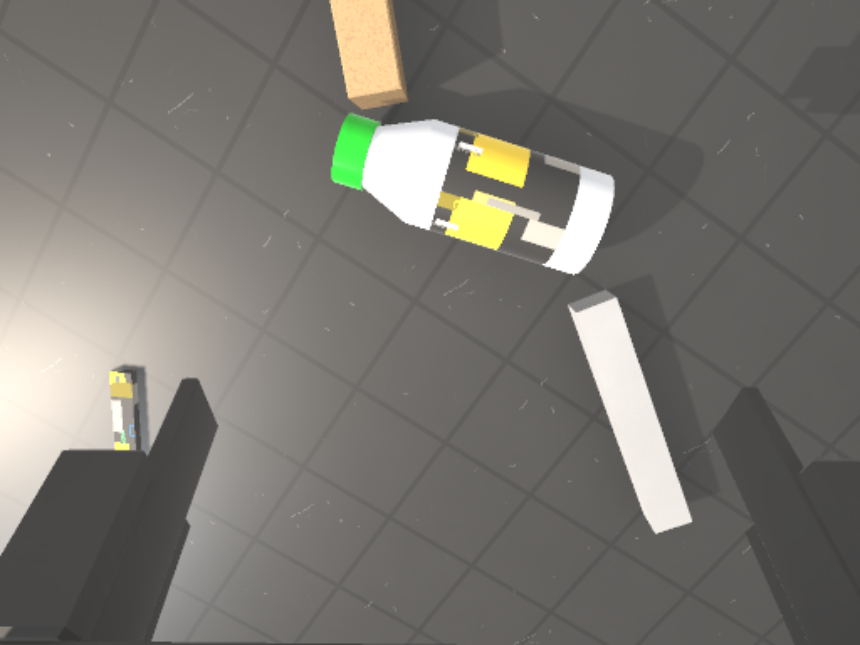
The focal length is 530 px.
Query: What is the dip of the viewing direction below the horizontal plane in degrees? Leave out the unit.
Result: 75
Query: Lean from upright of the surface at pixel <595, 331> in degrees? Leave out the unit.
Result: 89
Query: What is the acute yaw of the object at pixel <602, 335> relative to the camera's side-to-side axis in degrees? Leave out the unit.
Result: 67
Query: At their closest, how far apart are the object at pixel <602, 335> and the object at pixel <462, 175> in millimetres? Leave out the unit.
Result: 20
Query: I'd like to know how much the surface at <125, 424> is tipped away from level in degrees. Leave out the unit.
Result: 1
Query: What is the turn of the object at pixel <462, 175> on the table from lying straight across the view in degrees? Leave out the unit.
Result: 17
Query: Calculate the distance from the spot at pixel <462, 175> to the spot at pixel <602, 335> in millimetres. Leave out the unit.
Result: 105
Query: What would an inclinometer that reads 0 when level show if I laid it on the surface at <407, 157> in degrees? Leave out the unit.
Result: 26
